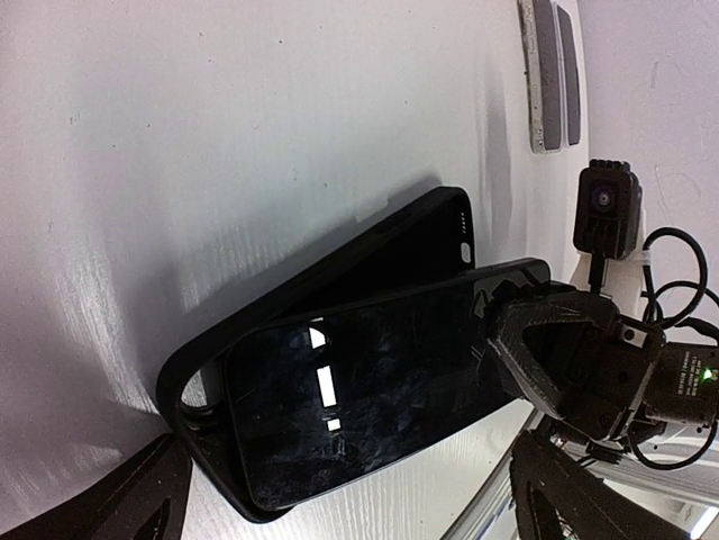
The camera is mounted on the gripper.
Pointing the fingers straight at the black phone case at pixel (388, 258) calls for a shift of 14 mm right and 32 mm up.
In the pointing direction, the distance still to close between the jaws and the black phone case at pixel (388, 258) is 60 mm.
